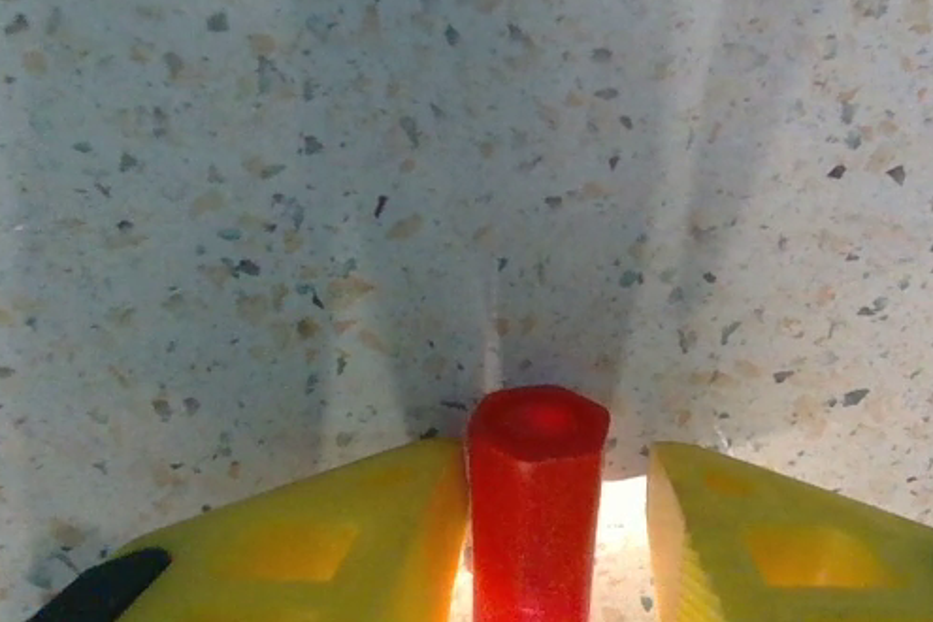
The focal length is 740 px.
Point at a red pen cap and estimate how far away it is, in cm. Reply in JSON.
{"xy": [538, 513], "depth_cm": 7.9}
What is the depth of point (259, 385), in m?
0.086
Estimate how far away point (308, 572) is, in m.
0.073
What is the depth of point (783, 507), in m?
0.071
